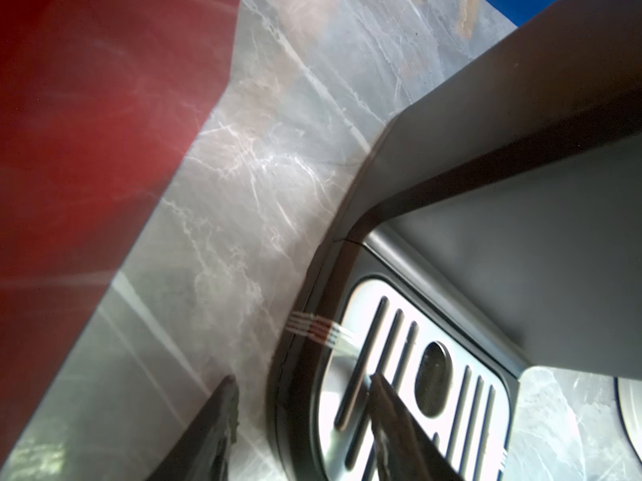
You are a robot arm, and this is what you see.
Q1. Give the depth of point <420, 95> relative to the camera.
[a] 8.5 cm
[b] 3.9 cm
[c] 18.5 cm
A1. c

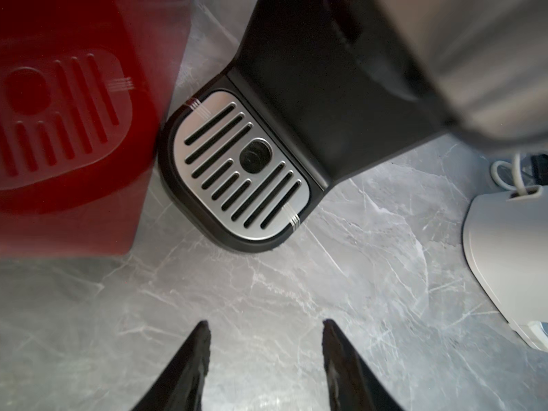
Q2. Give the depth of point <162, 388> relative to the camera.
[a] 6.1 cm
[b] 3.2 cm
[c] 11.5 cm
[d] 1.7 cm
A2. a

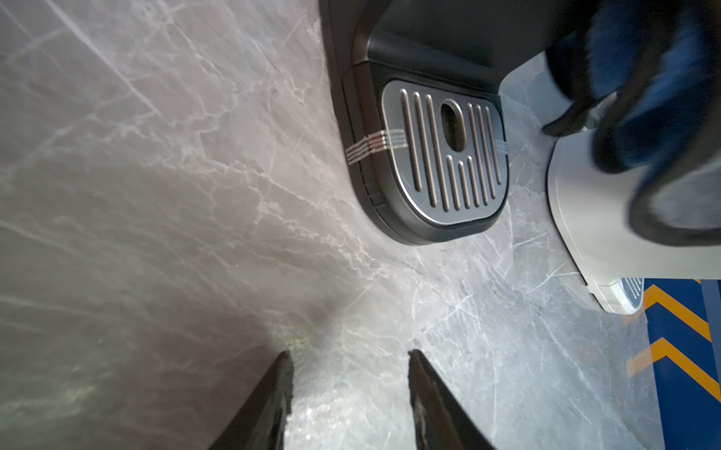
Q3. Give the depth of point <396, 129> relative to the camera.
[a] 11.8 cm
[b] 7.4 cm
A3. a

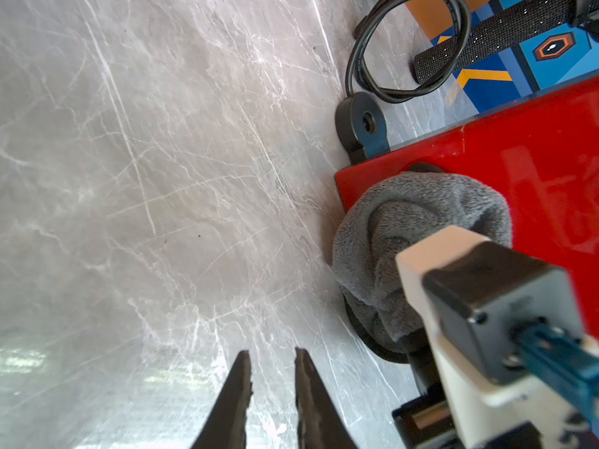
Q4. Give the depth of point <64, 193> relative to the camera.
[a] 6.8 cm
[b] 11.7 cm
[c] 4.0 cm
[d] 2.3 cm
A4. b

